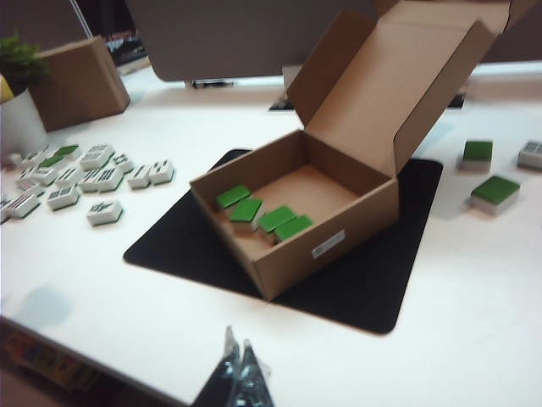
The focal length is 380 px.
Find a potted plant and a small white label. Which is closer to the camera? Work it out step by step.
Potted plant: at (23, 135), depth ≈ 86.6 cm
Small white label: at (337, 237), depth ≈ 41.1 cm
Comparison: 41.1 < 86.6
Closer: small white label
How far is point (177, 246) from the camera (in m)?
0.515
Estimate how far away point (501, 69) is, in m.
0.716
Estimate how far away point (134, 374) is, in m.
0.375
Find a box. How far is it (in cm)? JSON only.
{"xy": [81, 89], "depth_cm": 96.9}
